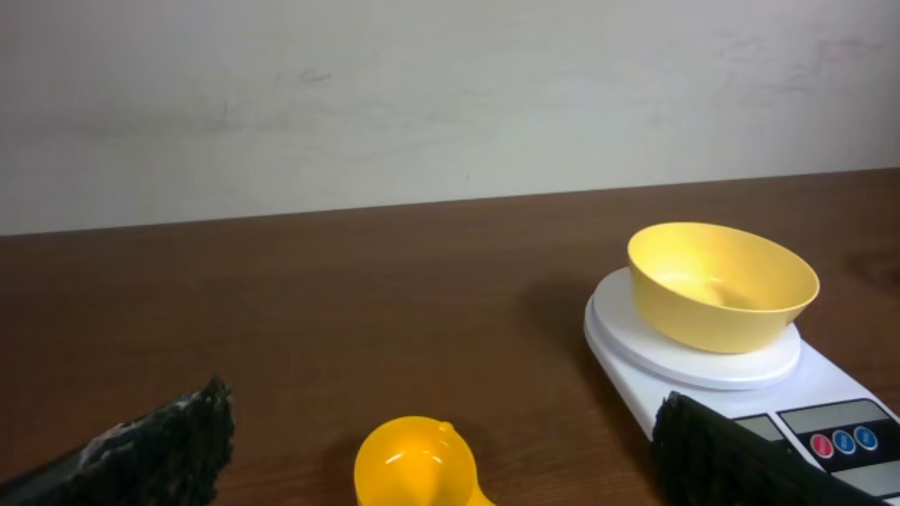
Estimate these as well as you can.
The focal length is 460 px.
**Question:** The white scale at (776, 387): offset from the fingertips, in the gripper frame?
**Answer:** right by 21.6 centimetres; down by 13.8 centimetres; forward by 15.9 centimetres

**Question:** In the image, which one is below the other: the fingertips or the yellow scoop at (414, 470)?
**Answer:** the yellow scoop at (414, 470)

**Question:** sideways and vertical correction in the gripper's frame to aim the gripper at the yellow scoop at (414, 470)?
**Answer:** left by 2.0 centimetres; down by 15.2 centimetres

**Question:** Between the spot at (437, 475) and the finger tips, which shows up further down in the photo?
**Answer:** the spot at (437, 475)

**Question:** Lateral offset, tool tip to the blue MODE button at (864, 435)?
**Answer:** right by 24.7 centimetres

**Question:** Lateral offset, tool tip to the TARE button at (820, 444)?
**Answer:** right by 21.8 centimetres

